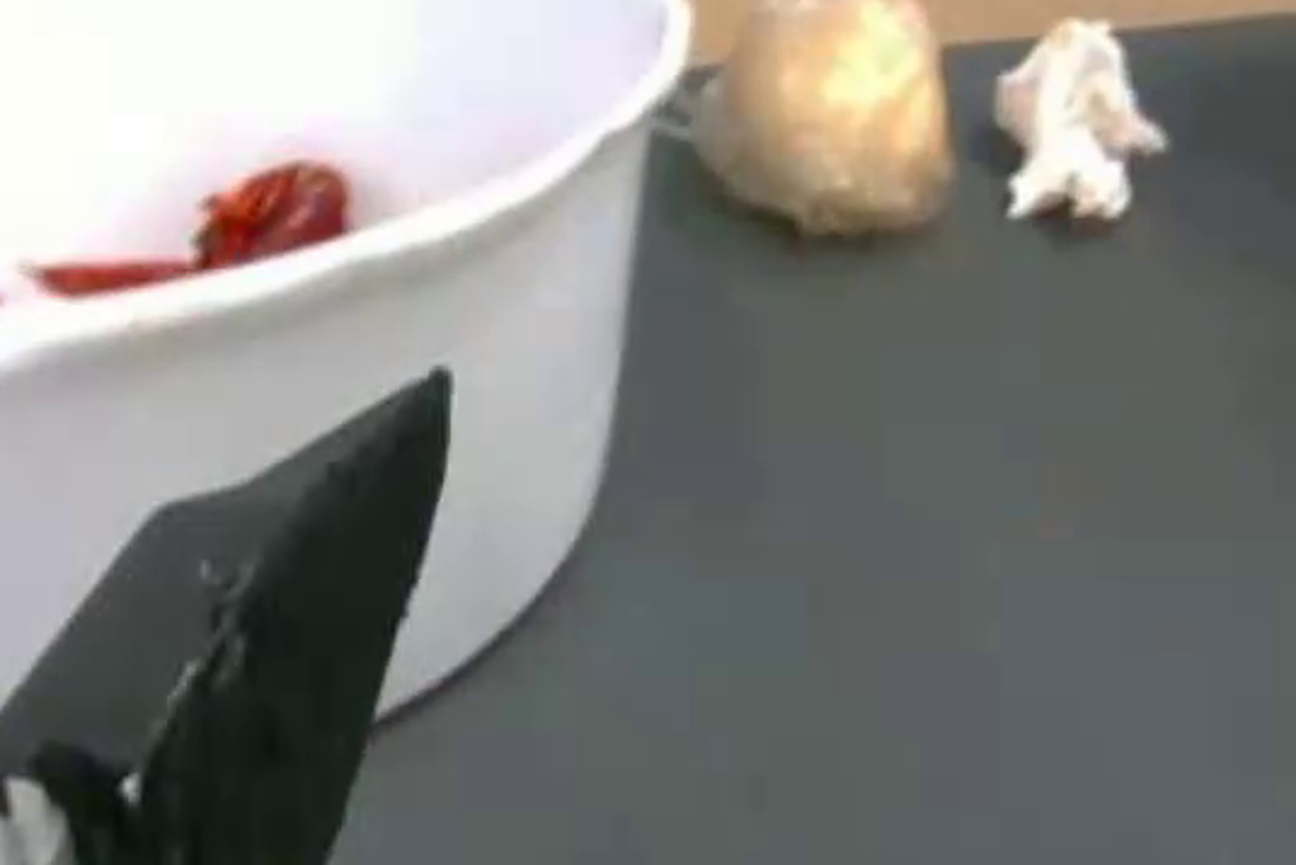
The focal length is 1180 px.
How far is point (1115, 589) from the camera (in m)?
0.294
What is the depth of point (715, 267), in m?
0.395
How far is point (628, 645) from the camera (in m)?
0.270
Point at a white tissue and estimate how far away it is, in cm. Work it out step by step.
Pixel: (1069, 107)
Endpoints: (1005, 130), (1140, 113)
Apparent size = sqrt((1140 - 1005)^2 + (130 - 113)^2) = 136 px
True size ≈ 5.1 cm
Distance from the camera = focal length * true size / apparent size = 1180 * 5.1 / 136 = 44.2 cm
